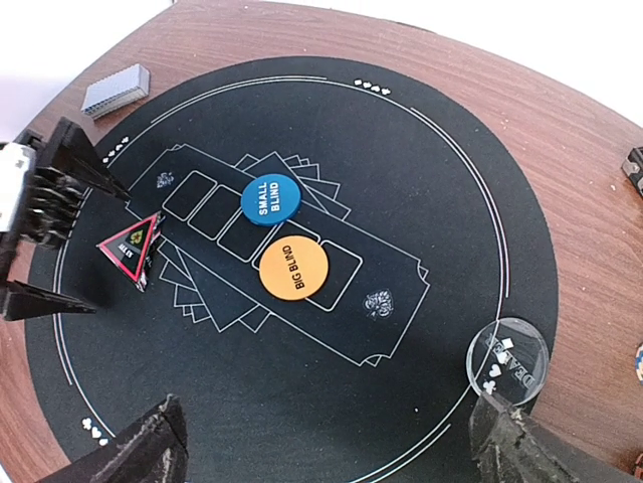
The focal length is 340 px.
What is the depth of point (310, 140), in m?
0.301
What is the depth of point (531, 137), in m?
0.297
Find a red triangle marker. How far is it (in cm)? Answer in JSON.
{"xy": [131, 249], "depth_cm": 25.6}
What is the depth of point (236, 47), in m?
0.402
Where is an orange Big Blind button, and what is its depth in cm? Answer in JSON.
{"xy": [293, 266], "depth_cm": 24.0}
